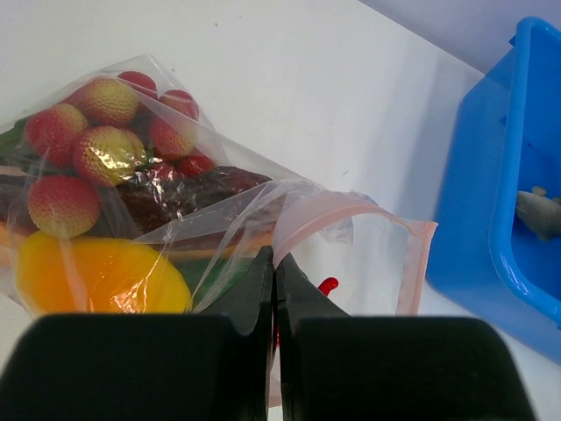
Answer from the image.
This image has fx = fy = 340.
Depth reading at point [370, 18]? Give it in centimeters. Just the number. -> 51.8
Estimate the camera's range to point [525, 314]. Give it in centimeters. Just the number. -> 32.2
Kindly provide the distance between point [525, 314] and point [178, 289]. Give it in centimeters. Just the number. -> 32.0
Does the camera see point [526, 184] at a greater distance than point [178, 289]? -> yes
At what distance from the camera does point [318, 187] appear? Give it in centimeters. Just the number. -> 36.6
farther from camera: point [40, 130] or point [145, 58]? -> point [145, 58]
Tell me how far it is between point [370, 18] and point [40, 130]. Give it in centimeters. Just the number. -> 48.8
